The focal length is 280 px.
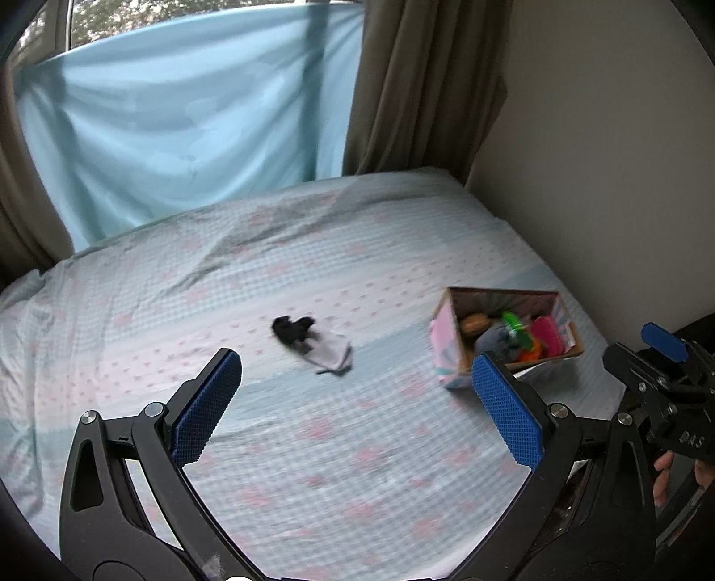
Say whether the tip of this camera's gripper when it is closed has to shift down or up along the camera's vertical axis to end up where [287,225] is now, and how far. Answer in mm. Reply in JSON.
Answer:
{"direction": "up", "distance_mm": 170}

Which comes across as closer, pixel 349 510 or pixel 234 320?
pixel 349 510

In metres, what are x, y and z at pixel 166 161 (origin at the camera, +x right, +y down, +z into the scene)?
(-0.589, -0.367, 0.642)

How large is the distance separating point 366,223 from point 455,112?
597mm

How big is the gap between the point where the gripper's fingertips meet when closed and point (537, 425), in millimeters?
89

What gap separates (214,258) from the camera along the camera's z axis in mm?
585

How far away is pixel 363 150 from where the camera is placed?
2.656 feet

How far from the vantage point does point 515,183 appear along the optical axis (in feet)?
2.77

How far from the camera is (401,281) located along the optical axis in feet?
2.00

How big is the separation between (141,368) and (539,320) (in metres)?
0.83

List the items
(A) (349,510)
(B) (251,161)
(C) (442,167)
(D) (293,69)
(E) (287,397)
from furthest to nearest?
(C) (442,167)
(B) (251,161)
(D) (293,69)
(E) (287,397)
(A) (349,510)

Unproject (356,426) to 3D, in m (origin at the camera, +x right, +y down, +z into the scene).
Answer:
(0.000, 0.233, 0.396)

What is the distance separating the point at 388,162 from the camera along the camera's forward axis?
87.7cm

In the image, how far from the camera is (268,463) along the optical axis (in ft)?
1.12

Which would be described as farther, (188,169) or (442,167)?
(442,167)

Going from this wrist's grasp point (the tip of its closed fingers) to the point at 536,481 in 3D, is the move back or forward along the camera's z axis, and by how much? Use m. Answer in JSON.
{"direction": "back", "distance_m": 0.089}

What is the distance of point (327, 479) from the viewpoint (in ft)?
1.09

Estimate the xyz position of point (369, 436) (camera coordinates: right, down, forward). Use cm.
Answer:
(2.1, 24.8, 38.7)

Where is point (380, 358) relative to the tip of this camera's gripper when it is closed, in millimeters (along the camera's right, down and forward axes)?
(43, 107, 353)

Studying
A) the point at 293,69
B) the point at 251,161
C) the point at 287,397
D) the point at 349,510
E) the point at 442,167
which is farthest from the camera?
the point at 442,167

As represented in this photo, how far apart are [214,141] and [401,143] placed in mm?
605

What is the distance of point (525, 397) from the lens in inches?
2.79

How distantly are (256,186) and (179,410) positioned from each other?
3.092 feet

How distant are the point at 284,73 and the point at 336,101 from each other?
0.21m

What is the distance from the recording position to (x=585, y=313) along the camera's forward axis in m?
0.63

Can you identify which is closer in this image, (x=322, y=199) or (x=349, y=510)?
(x=349, y=510)

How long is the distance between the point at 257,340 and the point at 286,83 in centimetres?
74.0
